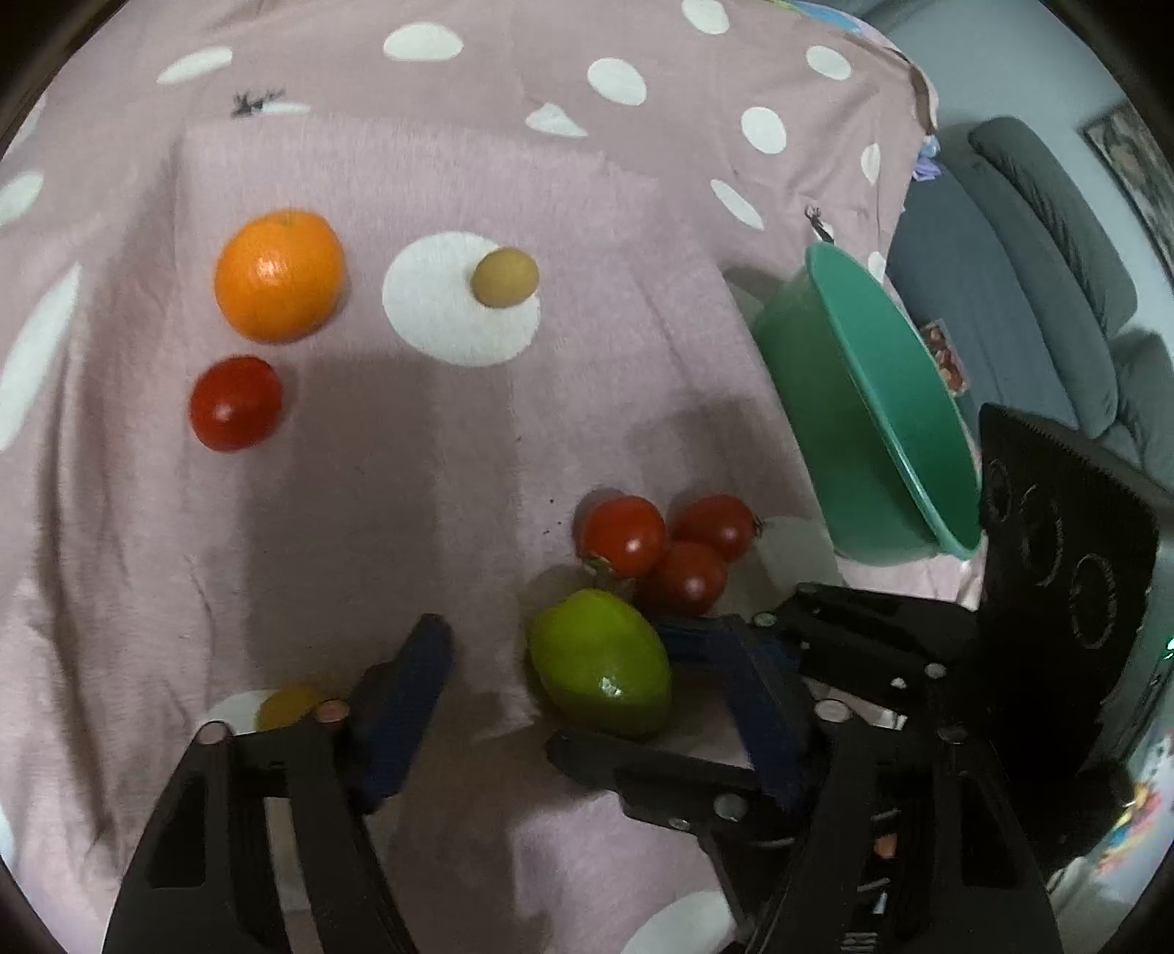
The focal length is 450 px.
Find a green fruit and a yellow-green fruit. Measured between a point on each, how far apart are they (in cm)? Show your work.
Green fruit: pixel (601, 664), depth: about 11.7 cm
Yellow-green fruit: pixel (507, 273), depth: about 15.9 cm
Offset across the image: about 13.8 cm
Depth offset = 15.9 - 11.7 = 4.2 cm
Straight-line distance = sqrt(offset across the image^2 + depth offset^2) = sqrt(13.8^2 + 4.2^2) = 14.4 cm
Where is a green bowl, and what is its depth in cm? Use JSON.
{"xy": [878, 425], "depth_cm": 15.3}
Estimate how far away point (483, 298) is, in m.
0.167
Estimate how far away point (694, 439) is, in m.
0.190
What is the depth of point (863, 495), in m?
0.176
